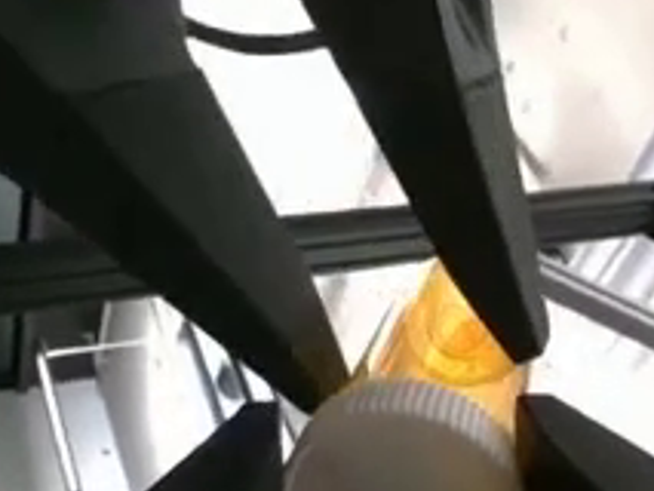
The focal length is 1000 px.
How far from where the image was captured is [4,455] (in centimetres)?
405.5

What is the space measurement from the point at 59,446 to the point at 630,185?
3783 mm

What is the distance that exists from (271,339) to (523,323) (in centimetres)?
3.2

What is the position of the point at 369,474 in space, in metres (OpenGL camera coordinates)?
(0.004, -0.022, -0.095)

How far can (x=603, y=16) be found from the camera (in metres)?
2.245

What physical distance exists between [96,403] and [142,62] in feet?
14.144

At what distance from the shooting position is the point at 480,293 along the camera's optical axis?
0.398 ft

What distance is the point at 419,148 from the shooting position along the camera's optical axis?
11.3 centimetres

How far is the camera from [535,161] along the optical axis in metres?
2.445

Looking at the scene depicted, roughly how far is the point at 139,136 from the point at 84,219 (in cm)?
1.3

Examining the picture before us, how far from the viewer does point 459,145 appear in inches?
4.43

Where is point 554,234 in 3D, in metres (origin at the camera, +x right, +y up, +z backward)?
(0.150, 0.007, -0.663)

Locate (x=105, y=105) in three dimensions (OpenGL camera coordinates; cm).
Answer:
(-2.8, 1.7, -12.3)

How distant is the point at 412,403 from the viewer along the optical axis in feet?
0.310

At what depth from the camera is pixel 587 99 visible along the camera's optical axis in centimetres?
228.5

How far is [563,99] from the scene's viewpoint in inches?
92.78
